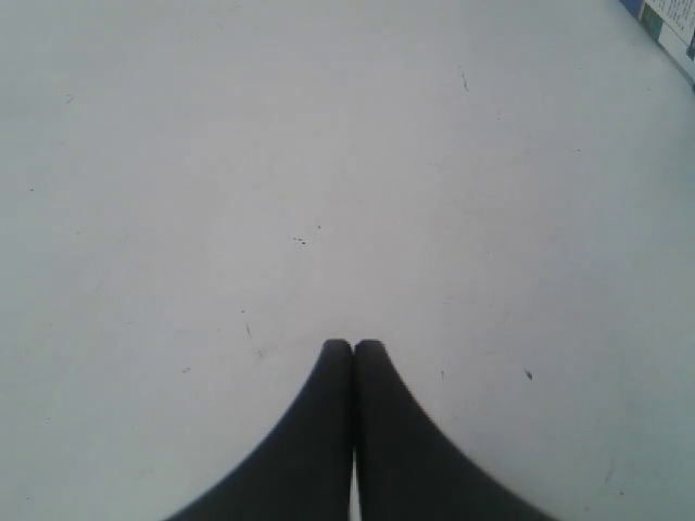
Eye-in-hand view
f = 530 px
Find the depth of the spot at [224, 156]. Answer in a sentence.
It's 36.8 centimeters away.
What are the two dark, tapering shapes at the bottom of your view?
They are the fingers of my gripper.
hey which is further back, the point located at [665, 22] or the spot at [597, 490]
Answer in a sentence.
I'd go with the point located at [665, 22].
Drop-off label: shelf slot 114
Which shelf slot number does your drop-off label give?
The label gives shelf slot 114.
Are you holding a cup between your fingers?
No, there is no cup between my fingers.
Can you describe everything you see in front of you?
I'm looking at a pale, whitish-grey surface that is mostly bare, with scattered dark specks and scuff marks. My two dark gripper fingers come up from the bottom edge, close together. In the top right corner, part of a printed item with blue, white and dark green areas is just in view.
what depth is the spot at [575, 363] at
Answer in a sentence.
I'd say 24.6 centimeters.
